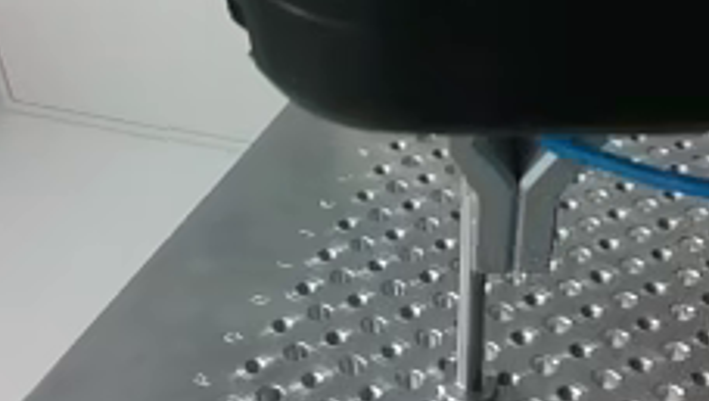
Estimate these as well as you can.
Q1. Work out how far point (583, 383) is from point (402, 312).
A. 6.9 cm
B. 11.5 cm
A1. A.

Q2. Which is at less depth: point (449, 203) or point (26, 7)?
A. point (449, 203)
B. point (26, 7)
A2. A.

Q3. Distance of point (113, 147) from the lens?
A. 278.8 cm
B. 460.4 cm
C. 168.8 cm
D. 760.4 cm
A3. C.

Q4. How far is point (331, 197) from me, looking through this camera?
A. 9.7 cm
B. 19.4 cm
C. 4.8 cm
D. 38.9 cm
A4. D.

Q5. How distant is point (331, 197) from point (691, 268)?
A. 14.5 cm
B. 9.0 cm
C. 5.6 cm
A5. A.

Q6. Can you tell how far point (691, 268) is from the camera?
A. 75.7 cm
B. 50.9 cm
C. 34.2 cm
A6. C.

